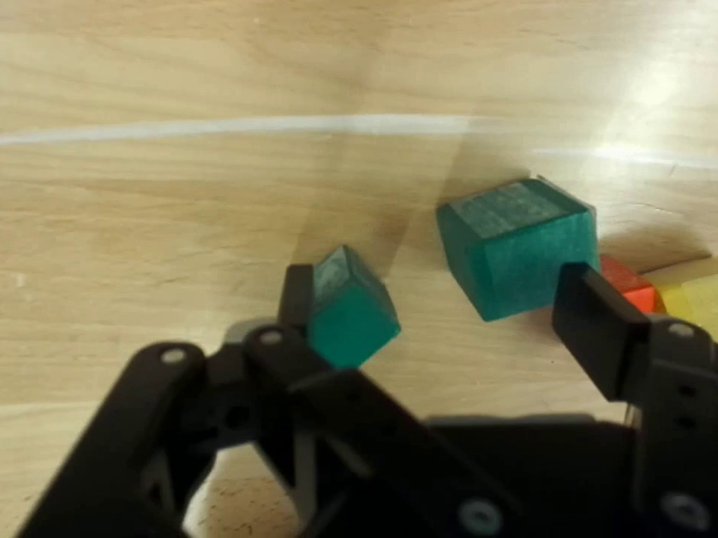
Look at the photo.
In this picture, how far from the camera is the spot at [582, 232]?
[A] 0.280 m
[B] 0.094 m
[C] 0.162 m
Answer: [C] 0.162 m
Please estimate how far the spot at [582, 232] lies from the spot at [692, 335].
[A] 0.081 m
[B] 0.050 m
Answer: [B] 0.050 m
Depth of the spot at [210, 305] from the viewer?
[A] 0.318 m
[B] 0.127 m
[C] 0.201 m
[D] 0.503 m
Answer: [C] 0.201 m
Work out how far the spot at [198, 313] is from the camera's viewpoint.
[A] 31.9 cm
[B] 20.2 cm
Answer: [B] 20.2 cm
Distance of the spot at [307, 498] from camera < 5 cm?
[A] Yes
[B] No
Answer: [B] No
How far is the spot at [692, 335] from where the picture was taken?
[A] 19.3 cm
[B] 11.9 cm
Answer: [B] 11.9 cm
